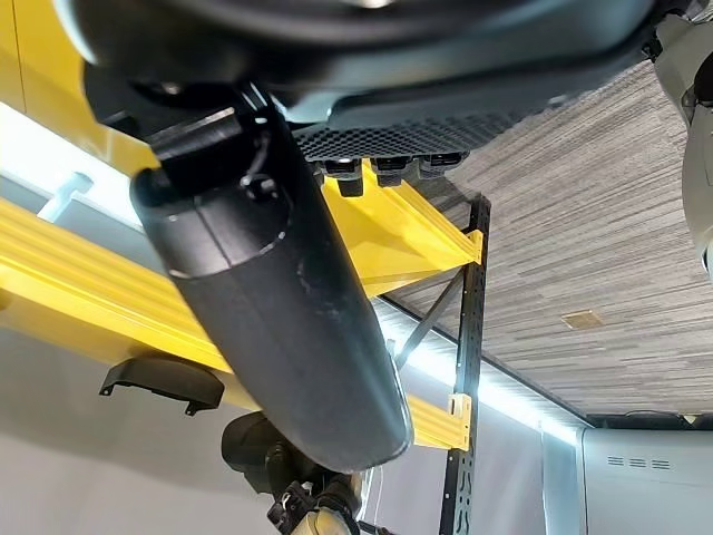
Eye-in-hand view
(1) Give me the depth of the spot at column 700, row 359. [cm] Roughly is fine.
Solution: 130 centimeters
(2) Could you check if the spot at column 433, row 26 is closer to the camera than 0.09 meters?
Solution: yes
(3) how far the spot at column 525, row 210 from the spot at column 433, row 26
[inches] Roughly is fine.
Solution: 37 inches
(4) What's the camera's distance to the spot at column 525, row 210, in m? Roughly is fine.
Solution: 0.87 meters
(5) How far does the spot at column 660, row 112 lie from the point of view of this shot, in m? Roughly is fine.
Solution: 0.61 meters
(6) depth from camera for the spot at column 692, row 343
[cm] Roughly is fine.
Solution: 122 centimeters
